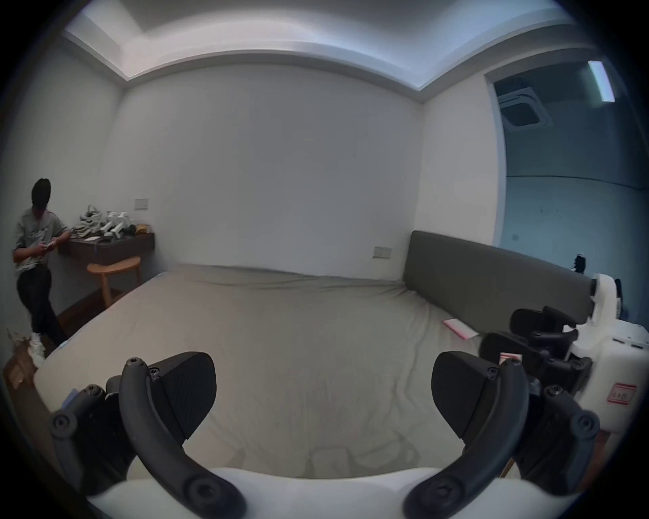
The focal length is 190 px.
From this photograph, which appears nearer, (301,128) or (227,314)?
(227,314)

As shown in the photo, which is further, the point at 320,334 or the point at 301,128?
the point at 301,128

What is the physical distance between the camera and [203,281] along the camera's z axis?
3.501 feet

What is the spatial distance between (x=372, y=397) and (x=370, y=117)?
183.1 centimetres

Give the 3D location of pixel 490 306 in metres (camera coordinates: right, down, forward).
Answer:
(0.890, 0.247, 0.764)

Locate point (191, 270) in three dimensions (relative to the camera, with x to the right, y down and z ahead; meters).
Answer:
(-0.973, 0.075, 1.180)

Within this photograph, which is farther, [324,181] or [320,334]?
[324,181]

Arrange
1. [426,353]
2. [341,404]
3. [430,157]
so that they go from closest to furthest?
[341,404], [426,353], [430,157]

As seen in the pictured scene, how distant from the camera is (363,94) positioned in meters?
1.23

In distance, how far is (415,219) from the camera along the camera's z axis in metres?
1.59

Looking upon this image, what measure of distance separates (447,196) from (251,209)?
1469 millimetres

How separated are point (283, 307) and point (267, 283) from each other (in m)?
0.33

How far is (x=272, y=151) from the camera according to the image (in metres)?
1.24

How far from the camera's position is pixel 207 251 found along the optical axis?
4.351 feet

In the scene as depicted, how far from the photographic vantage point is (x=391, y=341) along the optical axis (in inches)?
30.16

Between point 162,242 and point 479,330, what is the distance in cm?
233.3

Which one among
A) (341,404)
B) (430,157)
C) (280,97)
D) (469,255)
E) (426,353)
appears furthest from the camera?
(430,157)

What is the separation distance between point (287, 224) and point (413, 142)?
135.3 cm

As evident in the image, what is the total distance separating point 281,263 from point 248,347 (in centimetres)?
90.0

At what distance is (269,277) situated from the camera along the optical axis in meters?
1.32

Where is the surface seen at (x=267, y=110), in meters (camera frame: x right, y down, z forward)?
(-0.440, -1.157, 1.145)

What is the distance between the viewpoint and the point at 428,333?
838 millimetres

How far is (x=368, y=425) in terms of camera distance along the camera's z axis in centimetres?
36.8
